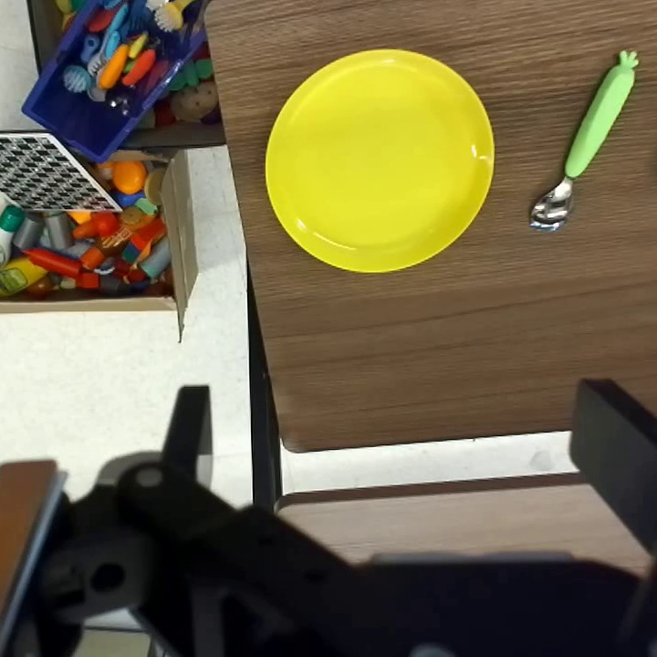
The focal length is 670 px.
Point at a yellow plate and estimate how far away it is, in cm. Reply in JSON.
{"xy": [382, 140], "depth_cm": 55.8}
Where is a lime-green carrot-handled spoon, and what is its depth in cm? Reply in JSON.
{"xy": [553, 206], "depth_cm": 56.8}
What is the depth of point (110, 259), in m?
1.31
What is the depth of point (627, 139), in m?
0.54
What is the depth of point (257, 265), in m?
0.62
